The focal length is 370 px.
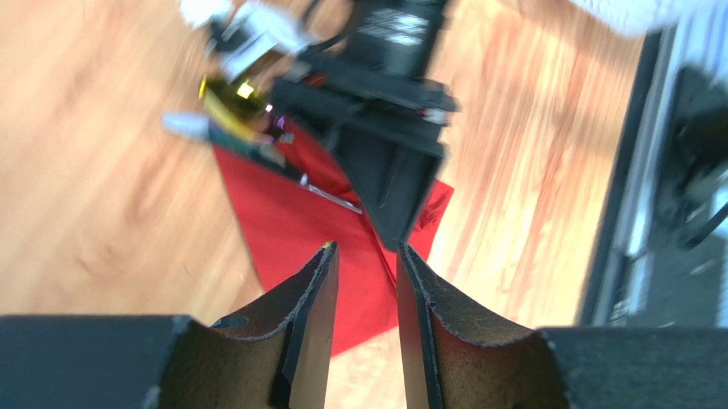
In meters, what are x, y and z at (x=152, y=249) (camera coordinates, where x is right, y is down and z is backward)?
(-0.155, 0.029, -0.263)

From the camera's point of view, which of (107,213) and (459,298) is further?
(107,213)

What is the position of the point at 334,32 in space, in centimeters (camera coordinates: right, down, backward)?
(-3.1, -15.7, -32.8)

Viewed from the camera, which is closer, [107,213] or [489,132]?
[107,213]

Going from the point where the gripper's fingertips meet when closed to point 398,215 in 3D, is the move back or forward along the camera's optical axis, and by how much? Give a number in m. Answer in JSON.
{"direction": "forward", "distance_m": 0.074}

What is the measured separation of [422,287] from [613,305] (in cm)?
31.5

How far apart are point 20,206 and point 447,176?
0.318m

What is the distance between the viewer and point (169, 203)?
0.272 meters

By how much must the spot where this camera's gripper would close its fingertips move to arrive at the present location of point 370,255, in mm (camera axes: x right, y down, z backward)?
(2, 18, -142)

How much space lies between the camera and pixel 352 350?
0.275 metres

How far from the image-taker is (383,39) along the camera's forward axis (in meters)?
0.196

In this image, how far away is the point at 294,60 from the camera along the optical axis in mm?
200

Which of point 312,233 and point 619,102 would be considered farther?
point 619,102

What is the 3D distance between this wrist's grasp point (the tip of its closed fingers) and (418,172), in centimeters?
7.7

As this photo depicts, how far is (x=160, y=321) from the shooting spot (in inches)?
1.32

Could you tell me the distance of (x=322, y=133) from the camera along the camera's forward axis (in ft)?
0.677

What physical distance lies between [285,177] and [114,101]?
14.1 cm

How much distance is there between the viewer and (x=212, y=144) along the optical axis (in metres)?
0.285

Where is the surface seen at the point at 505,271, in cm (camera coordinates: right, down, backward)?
(11.6, 5.4, -31.2)

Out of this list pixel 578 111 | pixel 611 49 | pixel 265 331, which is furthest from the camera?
pixel 611 49

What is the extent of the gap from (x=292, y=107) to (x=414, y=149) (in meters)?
0.070

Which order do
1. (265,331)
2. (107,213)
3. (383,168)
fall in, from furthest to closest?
(107,213), (383,168), (265,331)

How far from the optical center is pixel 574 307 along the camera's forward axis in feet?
1.043

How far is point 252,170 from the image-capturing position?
28.8 centimetres

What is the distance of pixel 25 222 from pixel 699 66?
63.8 centimetres

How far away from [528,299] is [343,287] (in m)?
0.158

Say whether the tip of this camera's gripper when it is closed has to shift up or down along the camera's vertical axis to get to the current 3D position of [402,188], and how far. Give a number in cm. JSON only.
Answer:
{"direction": "up", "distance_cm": 3.0}
